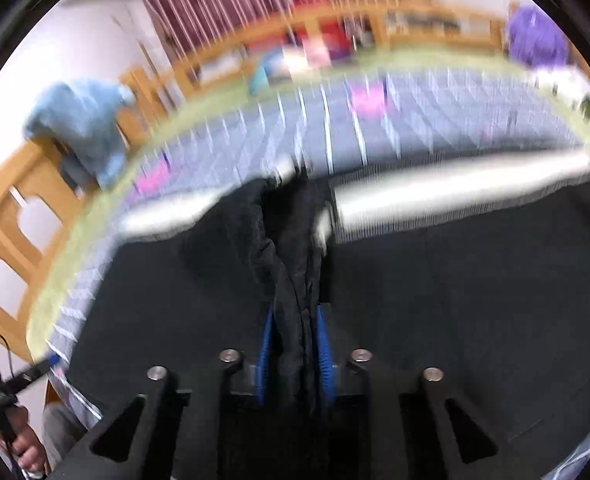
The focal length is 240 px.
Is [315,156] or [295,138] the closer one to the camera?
[315,156]

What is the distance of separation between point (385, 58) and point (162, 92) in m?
1.071

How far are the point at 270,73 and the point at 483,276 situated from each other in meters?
0.762

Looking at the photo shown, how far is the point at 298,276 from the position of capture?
127 mm

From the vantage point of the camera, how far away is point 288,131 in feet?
1.197

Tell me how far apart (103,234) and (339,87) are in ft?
1.898

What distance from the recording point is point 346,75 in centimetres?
55.9

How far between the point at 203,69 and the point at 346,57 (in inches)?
66.89

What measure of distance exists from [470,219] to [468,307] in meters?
0.071

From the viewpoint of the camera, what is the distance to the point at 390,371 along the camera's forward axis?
0.066 meters

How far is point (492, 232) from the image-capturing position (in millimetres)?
129

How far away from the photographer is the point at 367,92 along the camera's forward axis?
367mm

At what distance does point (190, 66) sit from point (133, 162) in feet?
1.791

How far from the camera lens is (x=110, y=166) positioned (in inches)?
24.84

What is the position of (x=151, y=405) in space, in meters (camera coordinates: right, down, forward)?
(-0.042, 0.047, 0.047)

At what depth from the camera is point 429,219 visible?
0.514 ft

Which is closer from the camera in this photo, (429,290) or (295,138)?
(429,290)

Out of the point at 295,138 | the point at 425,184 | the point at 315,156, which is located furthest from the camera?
the point at 295,138

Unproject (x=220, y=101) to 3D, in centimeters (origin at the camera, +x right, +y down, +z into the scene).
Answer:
(-28.0, -52.6, 76.7)

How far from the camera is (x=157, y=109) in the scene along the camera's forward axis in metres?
0.987

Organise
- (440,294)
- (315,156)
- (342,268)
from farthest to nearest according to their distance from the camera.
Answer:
(315,156) → (342,268) → (440,294)

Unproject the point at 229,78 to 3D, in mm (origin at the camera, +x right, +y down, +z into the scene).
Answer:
(-303, -757, 906)

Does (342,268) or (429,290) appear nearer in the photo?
(429,290)
